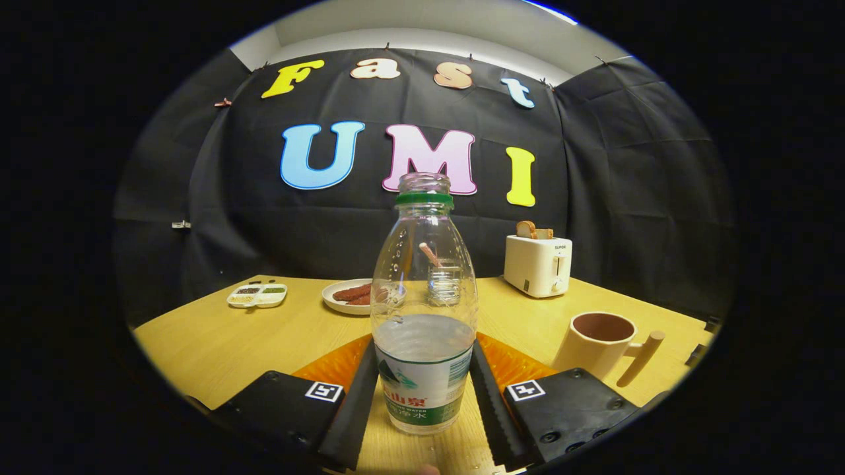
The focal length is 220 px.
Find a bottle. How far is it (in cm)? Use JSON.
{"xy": [424, 307], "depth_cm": 9.9}
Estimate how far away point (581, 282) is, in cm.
60.6
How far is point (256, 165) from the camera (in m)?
0.547
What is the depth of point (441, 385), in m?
0.099
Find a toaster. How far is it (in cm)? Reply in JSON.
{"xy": [538, 258], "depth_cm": 47.7}
